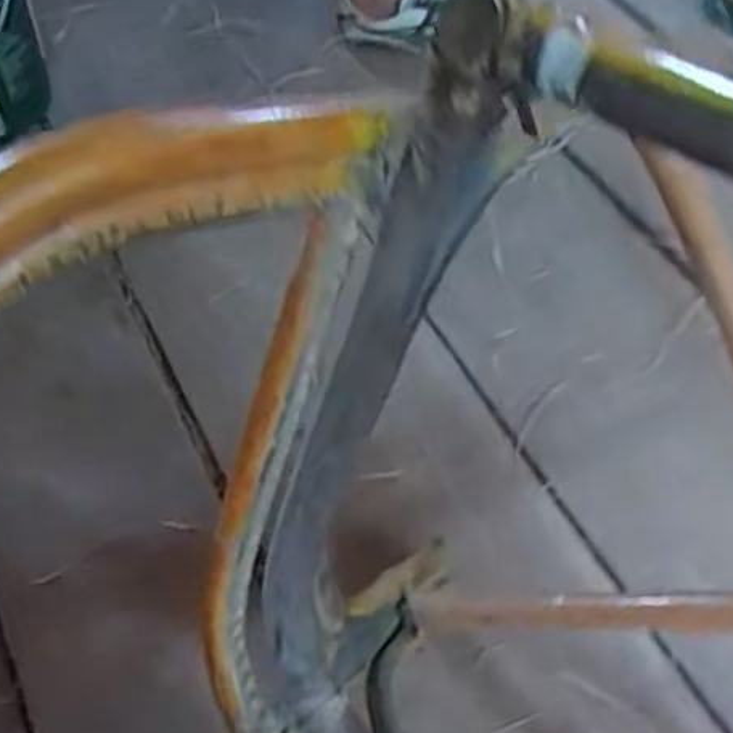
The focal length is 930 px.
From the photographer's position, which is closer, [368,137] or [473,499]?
[368,137]

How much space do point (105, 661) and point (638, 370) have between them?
679mm

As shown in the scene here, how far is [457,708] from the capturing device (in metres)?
0.873

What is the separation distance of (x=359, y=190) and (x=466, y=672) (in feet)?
1.958

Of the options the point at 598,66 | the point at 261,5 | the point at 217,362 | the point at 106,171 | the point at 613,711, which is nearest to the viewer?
the point at 106,171

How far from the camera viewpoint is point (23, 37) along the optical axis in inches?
49.12

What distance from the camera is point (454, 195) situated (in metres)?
0.466

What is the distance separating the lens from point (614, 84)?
387 mm

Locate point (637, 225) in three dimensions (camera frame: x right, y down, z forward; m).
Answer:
(0.338, -0.176, 1.199)

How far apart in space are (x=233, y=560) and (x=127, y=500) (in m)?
0.499

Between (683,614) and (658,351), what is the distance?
0.519 meters

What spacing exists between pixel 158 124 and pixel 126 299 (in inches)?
34.45

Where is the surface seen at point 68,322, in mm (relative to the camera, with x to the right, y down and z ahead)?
(-364, -54, 1125)

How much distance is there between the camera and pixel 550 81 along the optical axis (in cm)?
39.7

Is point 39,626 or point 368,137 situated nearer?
point 368,137

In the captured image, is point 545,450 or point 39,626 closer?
point 39,626

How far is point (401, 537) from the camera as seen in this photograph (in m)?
0.948

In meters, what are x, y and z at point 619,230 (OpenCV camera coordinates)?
(0.318, -0.171, 1.204)

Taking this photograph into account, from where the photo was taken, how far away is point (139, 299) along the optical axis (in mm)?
1195

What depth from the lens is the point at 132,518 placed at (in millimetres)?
989

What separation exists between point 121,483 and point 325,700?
50.1cm

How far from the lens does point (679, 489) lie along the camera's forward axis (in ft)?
3.472

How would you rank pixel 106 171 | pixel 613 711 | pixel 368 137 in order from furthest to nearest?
1. pixel 613 711
2. pixel 368 137
3. pixel 106 171
